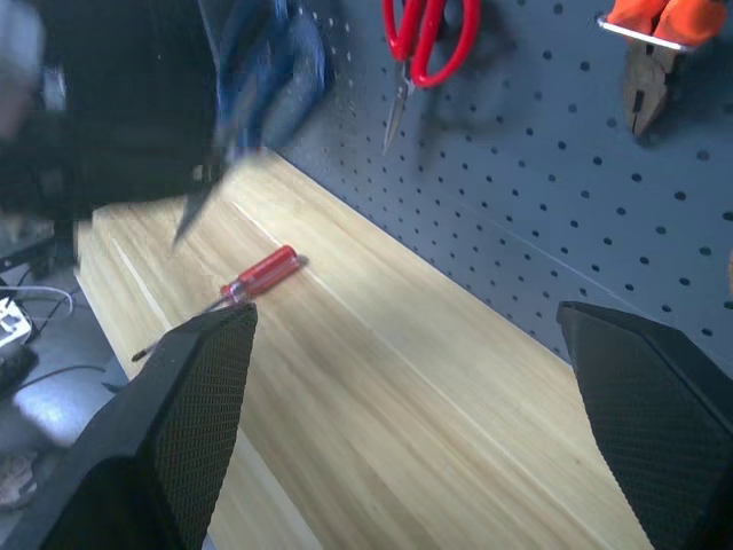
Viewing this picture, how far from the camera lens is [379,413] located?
0.348m

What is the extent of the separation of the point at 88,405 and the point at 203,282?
96.2 cm

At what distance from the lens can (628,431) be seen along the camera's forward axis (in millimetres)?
78

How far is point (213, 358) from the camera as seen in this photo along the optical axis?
0.257ft

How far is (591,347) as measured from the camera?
3.57 inches

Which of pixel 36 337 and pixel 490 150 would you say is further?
pixel 36 337

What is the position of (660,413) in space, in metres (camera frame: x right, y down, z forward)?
(0.047, 0.021, 0.070)

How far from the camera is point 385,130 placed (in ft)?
1.279

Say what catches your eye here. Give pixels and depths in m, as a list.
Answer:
- red-handled screwdriver (255, 275): 0.439 m

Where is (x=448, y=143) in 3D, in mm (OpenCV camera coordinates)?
(64, -98, 335)

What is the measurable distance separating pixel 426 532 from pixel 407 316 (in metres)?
0.172

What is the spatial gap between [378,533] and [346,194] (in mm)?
339

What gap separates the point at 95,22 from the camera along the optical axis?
0.190 m

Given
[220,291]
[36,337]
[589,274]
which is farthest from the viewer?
[36,337]

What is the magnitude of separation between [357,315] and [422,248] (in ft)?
0.304

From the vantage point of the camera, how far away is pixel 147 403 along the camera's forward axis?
0.211 feet

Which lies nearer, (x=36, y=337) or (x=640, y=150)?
(x=640, y=150)

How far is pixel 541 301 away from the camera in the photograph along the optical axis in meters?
0.346
